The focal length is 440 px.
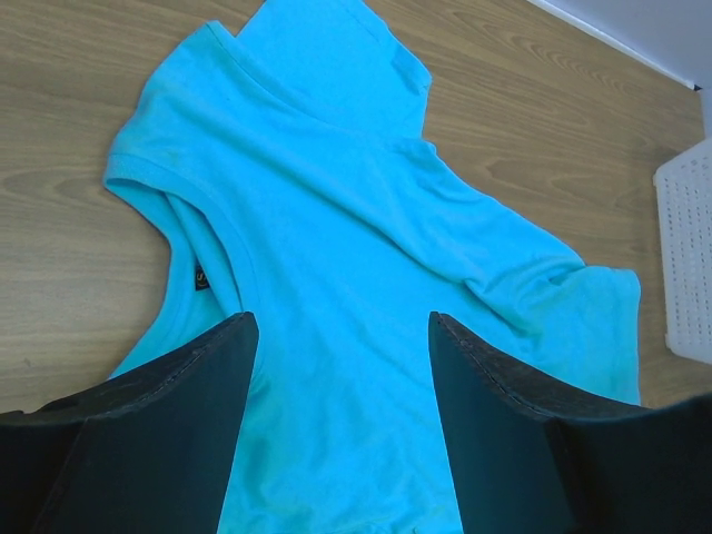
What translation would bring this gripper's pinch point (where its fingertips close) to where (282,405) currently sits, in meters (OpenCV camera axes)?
(-0.051, 0.081, 0.169)

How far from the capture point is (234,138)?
12.65 inches

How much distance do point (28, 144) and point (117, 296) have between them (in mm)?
106

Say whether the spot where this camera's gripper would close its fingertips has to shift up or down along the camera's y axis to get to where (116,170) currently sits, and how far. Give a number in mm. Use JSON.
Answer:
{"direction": "up", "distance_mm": 81}

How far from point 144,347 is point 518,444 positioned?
0.868ft

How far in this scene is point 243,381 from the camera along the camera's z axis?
0.436 feet

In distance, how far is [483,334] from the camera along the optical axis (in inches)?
16.75

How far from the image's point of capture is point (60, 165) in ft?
0.887

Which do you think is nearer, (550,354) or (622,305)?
(550,354)

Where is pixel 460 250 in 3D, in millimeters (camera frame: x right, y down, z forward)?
(96, -21, 415)

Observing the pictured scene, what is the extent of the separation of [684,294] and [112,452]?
718mm

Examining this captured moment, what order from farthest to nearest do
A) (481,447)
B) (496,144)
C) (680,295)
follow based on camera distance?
(680,295), (496,144), (481,447)

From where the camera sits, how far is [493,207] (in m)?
0.449

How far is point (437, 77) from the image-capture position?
44.6 centimetres

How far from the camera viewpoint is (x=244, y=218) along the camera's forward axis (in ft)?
1.053

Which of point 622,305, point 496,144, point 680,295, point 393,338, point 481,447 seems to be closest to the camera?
point 481,447

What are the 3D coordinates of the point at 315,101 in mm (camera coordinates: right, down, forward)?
(-37, -144, 364)

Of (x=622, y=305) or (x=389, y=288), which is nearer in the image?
(x=389, y=288)

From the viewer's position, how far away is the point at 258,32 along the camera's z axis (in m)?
0.348

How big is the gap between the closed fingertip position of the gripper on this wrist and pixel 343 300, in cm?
20.4

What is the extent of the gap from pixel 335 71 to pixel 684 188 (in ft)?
1.726

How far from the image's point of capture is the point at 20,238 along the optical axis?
25.6cm

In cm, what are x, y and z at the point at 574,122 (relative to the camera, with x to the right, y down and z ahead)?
(28.0, -19.6, 56.2)

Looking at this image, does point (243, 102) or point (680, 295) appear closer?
point (243, 102)

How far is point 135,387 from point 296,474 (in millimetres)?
264

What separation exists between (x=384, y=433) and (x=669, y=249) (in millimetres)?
525

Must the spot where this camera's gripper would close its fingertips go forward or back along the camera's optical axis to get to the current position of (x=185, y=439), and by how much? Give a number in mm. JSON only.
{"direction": "back", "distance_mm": 61}
